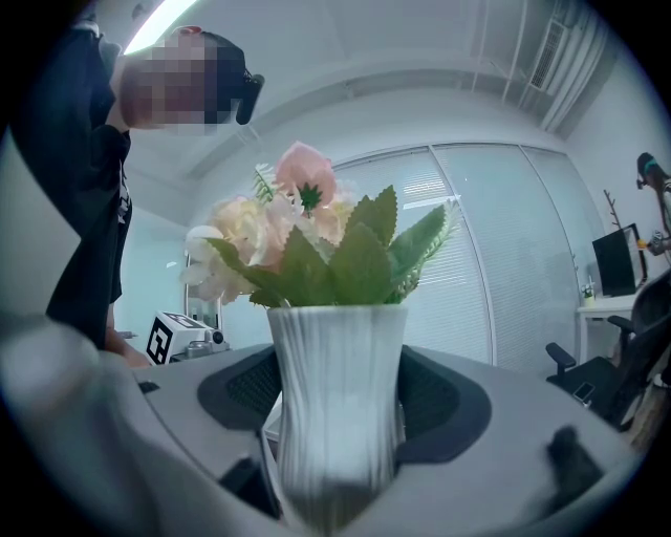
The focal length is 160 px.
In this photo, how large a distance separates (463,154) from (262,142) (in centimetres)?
230.8

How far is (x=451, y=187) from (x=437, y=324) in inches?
38.41

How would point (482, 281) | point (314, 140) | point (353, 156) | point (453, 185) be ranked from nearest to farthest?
point (482, 281) < point (453, 185) < point (353, 156) < point (314, 140)

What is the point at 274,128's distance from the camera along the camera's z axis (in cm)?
168.2

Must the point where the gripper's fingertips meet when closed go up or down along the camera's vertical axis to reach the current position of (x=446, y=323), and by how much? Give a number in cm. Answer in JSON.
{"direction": "down", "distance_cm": 30.0}

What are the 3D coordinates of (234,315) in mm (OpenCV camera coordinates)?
(-947, 445, 1285)

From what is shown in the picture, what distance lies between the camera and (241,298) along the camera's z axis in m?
1.288

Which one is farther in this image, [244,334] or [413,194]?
[244,334]

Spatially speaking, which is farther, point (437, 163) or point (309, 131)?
point (309, 131)

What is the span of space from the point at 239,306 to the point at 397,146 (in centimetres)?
198.2

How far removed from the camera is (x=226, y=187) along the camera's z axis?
169.8cm

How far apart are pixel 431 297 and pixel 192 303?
8.870ft

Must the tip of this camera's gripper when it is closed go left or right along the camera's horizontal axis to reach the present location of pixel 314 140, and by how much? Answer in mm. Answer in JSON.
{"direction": "left", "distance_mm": 232}

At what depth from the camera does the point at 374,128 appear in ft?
4.011

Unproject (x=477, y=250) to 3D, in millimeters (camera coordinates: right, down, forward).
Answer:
(915, -111, 826)

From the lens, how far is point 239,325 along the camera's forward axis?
1.251 metres

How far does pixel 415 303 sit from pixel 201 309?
2.346 meters

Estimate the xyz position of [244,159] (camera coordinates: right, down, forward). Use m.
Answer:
(-1.231, -1.440, 1.710)

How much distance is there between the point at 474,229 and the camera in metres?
0.861

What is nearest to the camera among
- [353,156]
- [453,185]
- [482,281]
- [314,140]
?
[482,281]

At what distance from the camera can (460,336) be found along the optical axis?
80.0 centimetres

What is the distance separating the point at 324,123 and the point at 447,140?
1.288 m

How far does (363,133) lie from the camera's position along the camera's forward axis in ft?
4.081

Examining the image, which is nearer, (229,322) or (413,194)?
(413,194)

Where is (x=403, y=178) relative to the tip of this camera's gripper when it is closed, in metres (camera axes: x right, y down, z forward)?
(0.529, -0.748, 0.991)

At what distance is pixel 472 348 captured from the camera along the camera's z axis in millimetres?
757

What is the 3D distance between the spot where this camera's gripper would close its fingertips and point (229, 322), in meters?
1.632
